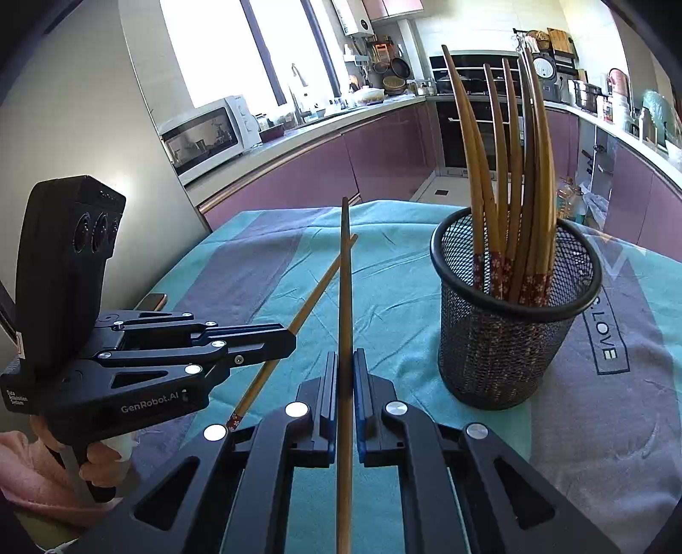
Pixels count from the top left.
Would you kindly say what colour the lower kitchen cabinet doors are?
Purple

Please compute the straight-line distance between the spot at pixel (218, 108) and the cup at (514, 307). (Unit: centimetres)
Roughly 99.8 cm.

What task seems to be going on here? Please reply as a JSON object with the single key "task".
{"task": "handling chopsticks with two grippers beside a mesh holder"}

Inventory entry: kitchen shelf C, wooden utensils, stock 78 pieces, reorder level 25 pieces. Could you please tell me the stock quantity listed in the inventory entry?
The stock quantity listed is 78 pieces.

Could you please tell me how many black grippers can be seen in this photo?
Two grippers

